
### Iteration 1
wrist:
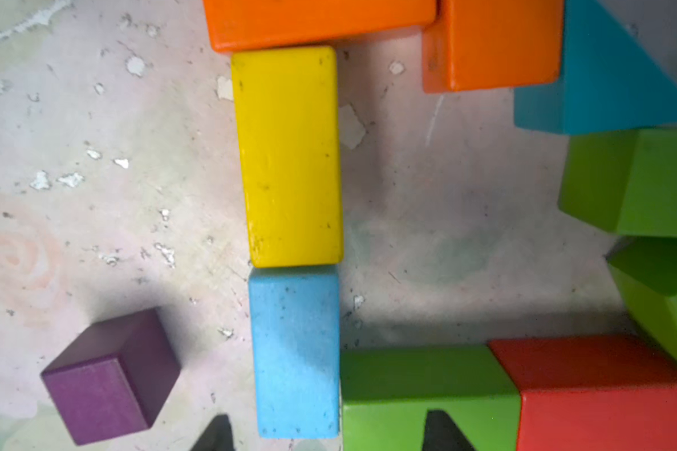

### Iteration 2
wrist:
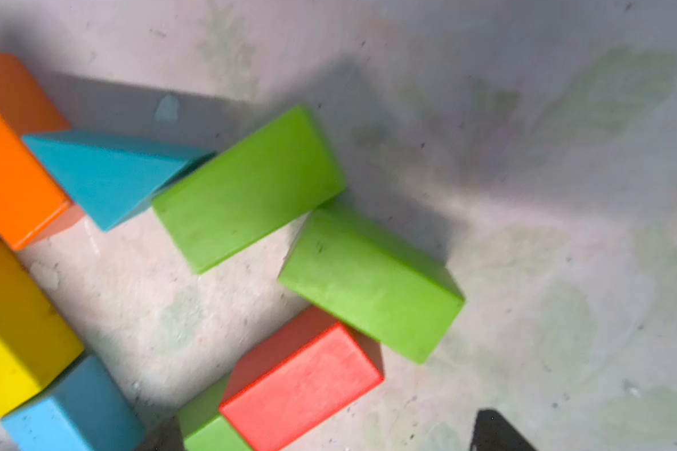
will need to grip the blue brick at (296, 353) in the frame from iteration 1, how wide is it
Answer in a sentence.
I'd estimate 28mm.
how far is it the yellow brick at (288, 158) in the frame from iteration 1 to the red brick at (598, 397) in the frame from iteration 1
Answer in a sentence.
I get 128mm.
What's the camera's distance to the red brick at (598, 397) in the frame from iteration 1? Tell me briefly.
Somewhere near 129mm.
